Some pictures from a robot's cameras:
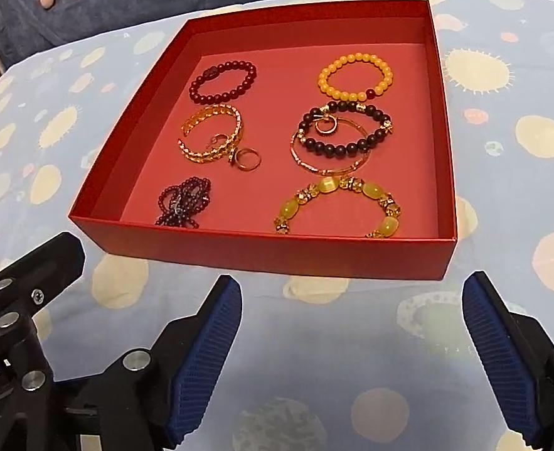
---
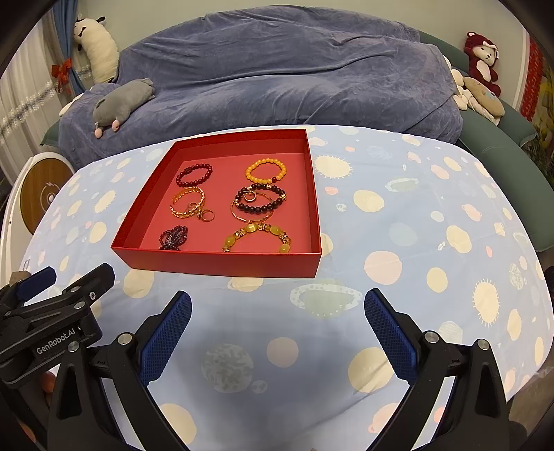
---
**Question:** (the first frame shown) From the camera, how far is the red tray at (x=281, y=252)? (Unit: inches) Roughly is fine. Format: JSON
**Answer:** {"value_in": 8}

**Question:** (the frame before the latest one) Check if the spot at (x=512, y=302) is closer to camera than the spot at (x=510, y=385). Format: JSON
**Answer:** {"value": false}

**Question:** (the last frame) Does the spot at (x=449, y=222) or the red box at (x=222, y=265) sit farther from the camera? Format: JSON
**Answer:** {"value": "spot at (x=449, y=222)"}

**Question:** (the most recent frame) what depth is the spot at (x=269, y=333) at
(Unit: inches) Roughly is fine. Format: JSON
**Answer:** {"value_in": 8}

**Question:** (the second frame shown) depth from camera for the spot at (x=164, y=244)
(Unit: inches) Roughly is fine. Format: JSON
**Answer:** {"value_in": 10}

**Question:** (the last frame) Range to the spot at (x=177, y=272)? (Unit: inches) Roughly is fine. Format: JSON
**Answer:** {"value_in": 9}

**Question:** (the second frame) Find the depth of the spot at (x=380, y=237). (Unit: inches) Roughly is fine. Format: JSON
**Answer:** {"value_in": 10}

